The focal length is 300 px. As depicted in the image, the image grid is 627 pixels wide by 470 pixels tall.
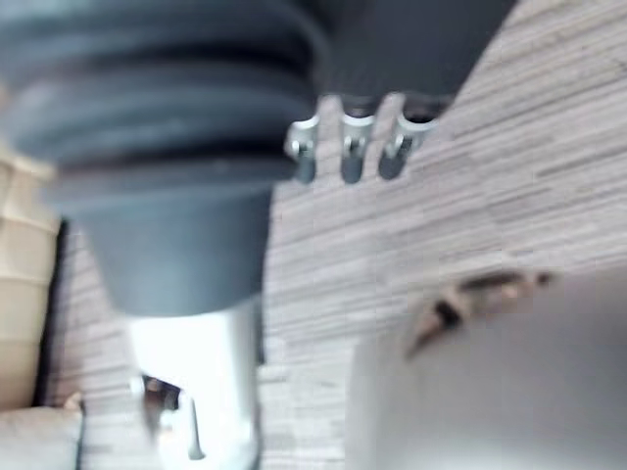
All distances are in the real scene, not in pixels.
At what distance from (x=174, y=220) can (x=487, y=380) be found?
167 mm

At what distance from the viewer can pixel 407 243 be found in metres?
0.564

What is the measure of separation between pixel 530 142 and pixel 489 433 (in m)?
0.558

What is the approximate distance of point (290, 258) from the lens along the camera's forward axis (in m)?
0.671

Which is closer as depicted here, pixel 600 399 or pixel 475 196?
pixel 600 399

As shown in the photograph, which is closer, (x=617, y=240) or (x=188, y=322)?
(x=188, y=322)

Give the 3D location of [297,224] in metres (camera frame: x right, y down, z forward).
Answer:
(-0.018, -0.048, 0.687)

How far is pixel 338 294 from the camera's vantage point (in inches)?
23.49

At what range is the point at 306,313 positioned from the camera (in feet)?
2.020

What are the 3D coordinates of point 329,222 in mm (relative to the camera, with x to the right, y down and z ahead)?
(54, -50, 652)

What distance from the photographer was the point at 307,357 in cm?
58.7

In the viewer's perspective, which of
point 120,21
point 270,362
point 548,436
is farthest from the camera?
point 270,362

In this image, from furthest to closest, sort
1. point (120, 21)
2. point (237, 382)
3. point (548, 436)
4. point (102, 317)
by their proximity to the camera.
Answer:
point (102, 317) > point (548, 436) > point (237, 382) > point (120, 21)

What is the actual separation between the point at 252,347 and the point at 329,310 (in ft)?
1.724

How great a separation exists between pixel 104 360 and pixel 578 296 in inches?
40.66

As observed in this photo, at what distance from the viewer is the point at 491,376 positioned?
0.150m

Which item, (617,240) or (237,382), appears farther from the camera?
(617,240)

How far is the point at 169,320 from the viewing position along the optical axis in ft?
0.237

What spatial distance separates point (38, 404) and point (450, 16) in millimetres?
1314

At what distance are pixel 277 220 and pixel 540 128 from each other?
1.768 ft

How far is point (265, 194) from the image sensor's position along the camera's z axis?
65 millimetres

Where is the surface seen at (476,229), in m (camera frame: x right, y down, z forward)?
(0.300, -0.027, 0.517)

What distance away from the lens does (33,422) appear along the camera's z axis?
74.8 cm
